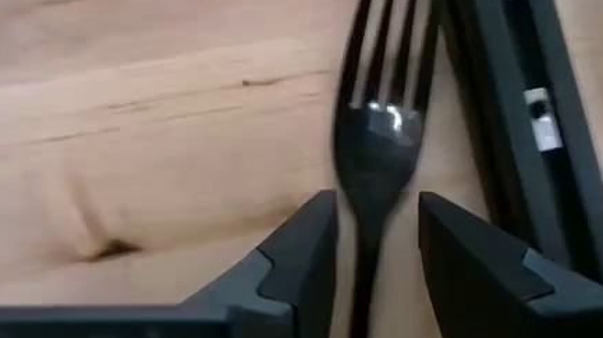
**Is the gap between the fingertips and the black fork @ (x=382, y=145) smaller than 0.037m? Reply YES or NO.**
YES

